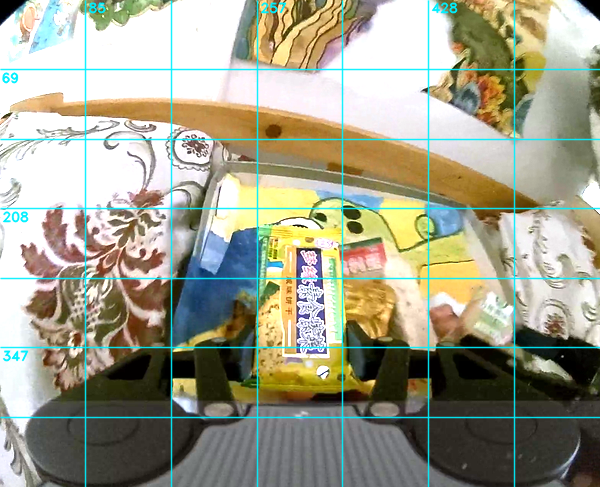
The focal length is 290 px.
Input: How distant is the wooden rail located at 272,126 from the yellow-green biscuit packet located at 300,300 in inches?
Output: about 10.2 inches
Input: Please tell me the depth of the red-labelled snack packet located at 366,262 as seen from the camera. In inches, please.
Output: about 9.9 inches
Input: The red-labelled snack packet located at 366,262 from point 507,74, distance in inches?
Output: about 17.1 inches
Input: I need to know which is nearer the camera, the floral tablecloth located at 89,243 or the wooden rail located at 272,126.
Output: the floral tablecloth
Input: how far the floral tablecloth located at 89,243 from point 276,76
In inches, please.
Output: about 12.4 inches
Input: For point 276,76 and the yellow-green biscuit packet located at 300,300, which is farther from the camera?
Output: point 276,76
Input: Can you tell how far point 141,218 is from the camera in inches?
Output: about 8.3 inches
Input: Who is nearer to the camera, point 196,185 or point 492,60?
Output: point 196,185
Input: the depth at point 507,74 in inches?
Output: about 12.6 inches
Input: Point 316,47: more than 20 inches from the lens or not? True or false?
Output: false
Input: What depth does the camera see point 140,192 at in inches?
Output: about 8.8 inches
